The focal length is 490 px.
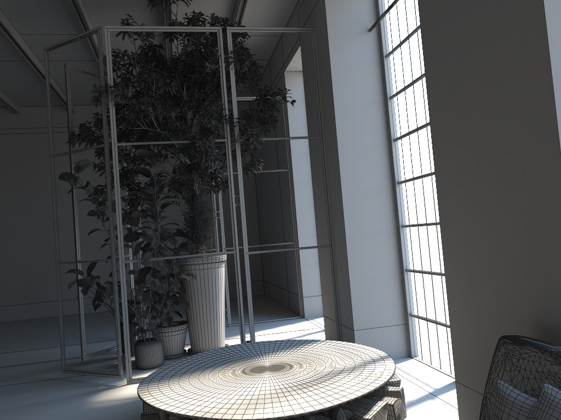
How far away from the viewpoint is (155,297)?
16.7 ft

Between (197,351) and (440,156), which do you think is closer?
(440,156)

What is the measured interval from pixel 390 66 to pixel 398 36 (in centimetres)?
30

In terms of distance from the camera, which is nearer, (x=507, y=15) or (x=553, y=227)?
(x=553, y=227)

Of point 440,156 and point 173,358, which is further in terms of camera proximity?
point 173,358

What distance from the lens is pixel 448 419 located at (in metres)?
3.11

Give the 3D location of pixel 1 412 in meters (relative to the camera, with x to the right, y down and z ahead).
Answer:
(-2.29, 1.66, 3.99)

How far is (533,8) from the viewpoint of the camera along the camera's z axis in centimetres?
207

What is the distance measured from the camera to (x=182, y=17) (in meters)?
6.59

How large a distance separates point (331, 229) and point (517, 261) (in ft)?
9.07

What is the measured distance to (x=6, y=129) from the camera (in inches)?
388

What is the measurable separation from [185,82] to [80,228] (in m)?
5.84

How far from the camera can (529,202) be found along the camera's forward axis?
7.15 ft

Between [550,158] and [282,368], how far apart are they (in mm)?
2089

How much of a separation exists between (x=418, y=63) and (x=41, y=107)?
27.9 feet

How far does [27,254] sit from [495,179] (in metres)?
9.66

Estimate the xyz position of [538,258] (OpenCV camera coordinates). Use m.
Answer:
(1.14, 0.21, 2.15)

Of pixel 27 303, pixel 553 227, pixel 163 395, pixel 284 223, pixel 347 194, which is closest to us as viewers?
pixel 553 227

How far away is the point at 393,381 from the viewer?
10.5 ft

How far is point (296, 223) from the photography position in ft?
24.1

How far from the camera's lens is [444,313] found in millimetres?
4054

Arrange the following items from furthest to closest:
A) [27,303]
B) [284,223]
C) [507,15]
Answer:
[27,303] → [284,223] → [507,15]

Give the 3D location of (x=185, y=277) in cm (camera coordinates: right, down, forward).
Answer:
(-100, 72, 516)
